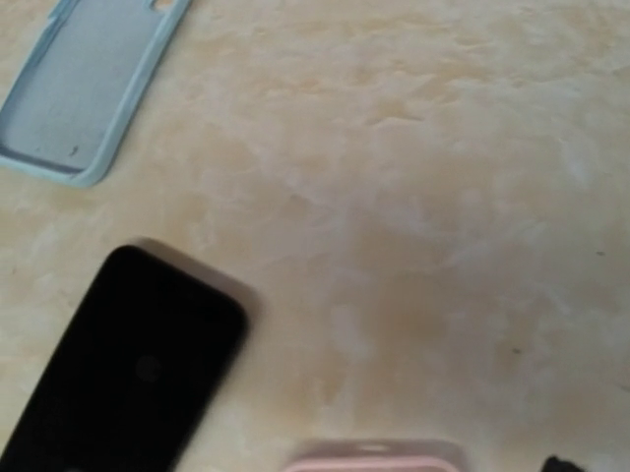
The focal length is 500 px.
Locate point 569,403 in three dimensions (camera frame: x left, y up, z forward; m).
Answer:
(-0.112, -0.072, 0.196)

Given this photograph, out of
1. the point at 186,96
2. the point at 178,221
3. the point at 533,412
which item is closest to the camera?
the point at 533,412

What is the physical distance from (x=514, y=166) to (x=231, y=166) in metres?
0.13

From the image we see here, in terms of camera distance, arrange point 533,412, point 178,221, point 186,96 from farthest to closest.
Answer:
point 186,96 > point 178,221 > point 533,412

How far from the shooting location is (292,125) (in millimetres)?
239

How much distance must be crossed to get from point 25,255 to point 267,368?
13.1cm

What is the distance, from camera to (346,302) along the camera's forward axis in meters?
0.21

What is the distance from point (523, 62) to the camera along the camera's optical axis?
0.25 m

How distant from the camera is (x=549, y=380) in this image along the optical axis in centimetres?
19.9

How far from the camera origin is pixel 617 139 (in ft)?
0.76

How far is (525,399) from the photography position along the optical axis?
0.20 m

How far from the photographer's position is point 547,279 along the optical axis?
0.21m

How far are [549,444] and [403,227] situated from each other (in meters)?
0.11

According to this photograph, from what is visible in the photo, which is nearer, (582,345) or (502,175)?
(582,345)

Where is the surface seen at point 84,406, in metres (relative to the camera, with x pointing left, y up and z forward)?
(0.096, -0.072, 0.196)

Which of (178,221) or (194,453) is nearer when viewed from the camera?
(194,453)

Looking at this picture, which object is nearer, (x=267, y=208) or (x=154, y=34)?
(x=267, y=208)

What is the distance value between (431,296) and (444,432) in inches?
2.26

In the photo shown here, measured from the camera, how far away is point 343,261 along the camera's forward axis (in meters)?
0.22

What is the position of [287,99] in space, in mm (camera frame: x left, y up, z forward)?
(11, 68, 243)

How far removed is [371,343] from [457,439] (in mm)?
54

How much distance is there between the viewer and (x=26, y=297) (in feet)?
0.72

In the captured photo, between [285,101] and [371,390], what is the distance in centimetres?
14.2
